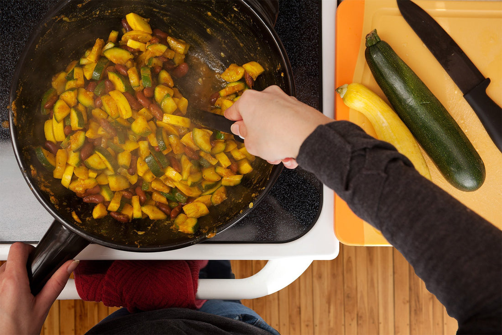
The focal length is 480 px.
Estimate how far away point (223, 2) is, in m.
0.556
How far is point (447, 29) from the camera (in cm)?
60.4
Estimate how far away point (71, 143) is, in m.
0.544
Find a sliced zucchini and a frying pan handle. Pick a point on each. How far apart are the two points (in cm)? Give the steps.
Sliced zucchini: at (118, 55), depth ≈ 56.2 cm
Frying pan handle: at (53, 254), depth ≈ 49.7 cm
Gap across the image ≈ 22.8 cm
Depth gap = 56.2 − 49.7 = 6.5 cm
Straight-line distance = √(gap across the image² + depth gap²) = √(22.8² + 6.5²) = 23.7 cm
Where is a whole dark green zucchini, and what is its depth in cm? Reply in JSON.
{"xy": [425, 116], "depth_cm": 57.7}
